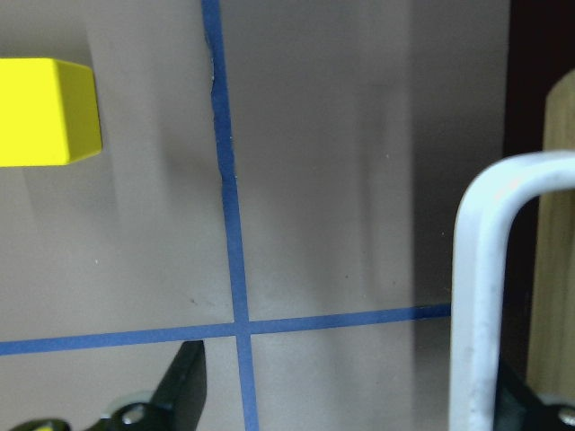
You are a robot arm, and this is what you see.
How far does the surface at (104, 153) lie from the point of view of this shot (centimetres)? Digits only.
26.0
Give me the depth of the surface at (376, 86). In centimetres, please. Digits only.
26.2
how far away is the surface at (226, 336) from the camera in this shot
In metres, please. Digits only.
0.297
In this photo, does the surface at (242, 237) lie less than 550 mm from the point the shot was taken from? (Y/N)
Y.
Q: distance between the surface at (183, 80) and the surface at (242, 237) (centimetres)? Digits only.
10.5
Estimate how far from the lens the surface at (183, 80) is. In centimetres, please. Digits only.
25.1
